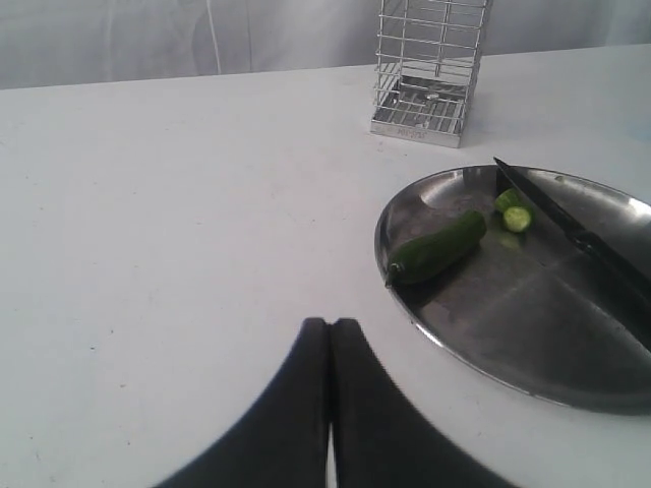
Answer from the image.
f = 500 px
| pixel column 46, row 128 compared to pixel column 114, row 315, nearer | pixel column 114, row 315 |
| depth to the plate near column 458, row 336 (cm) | 31 |
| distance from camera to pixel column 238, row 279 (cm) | 35 |
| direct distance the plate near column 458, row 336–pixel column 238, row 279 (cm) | 15 |
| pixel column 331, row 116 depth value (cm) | 60 |
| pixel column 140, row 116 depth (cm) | 57 |
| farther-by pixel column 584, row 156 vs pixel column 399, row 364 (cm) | 24 |
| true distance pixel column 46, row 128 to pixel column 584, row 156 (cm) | 57 |
